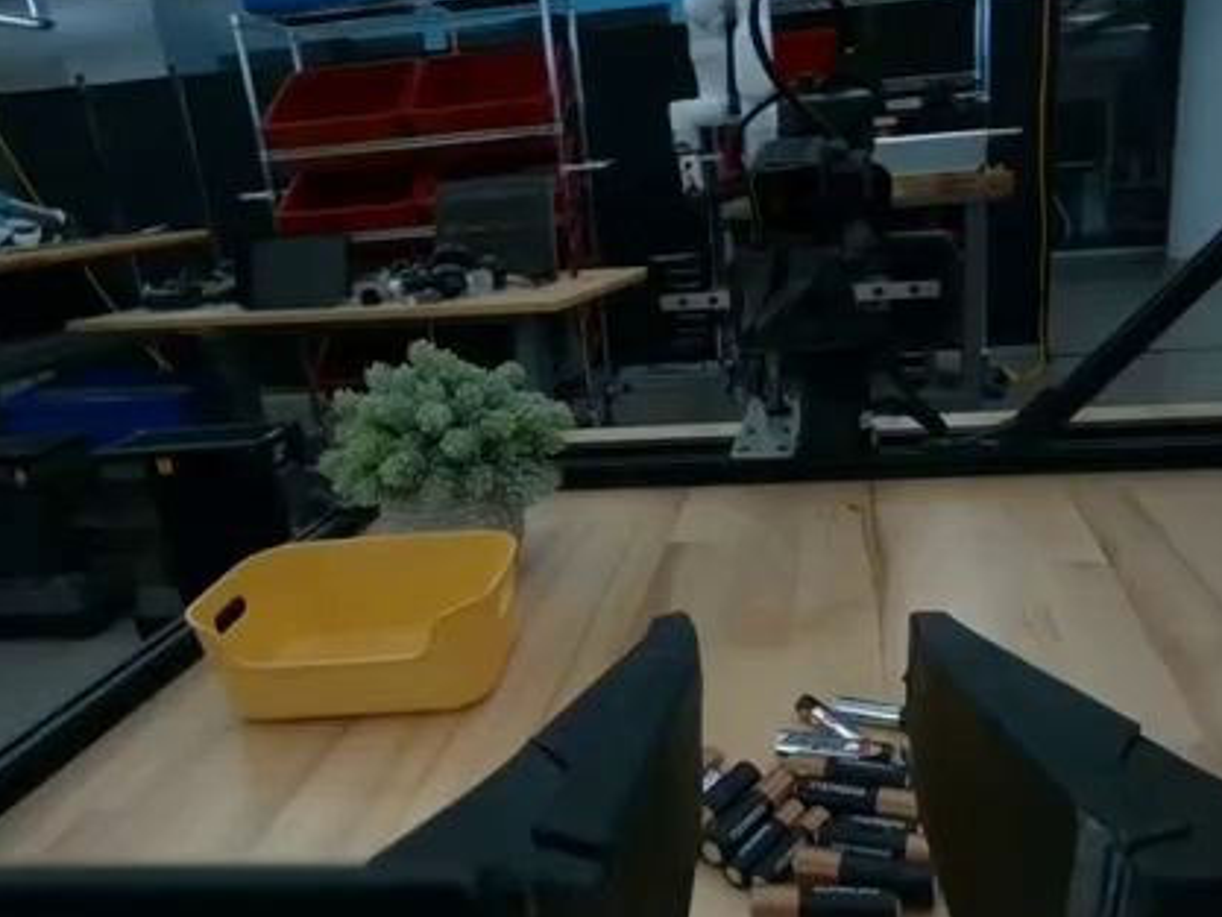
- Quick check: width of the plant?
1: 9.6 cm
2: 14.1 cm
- 2
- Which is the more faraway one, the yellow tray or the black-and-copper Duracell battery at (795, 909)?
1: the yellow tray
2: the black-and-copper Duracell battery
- 1
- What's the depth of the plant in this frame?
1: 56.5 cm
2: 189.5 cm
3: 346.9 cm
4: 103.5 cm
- 1
